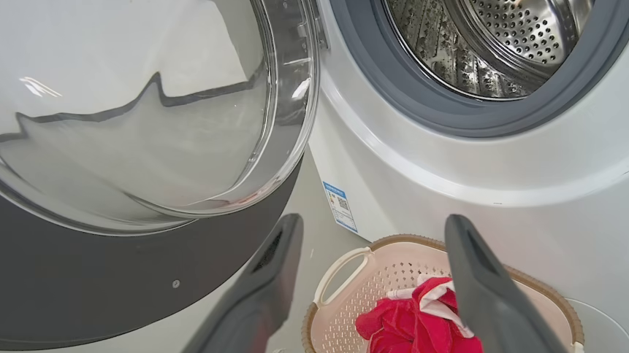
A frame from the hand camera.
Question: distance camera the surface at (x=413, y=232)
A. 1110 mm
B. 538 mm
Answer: B

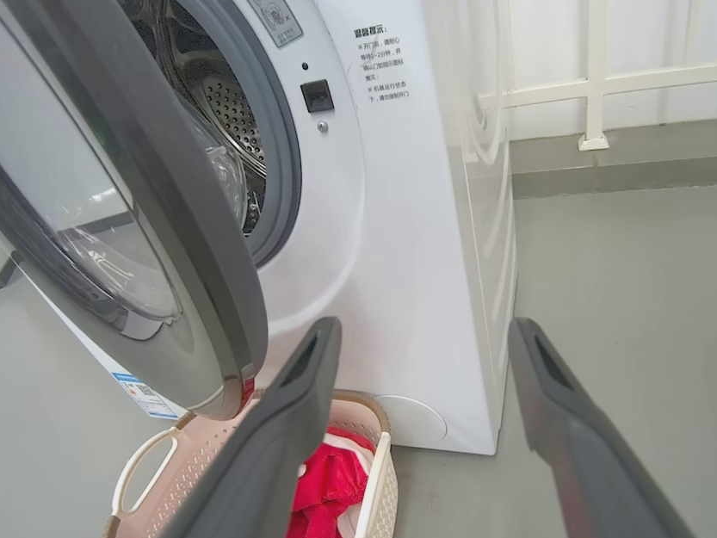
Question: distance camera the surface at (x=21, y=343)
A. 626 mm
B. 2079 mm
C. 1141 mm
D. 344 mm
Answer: C

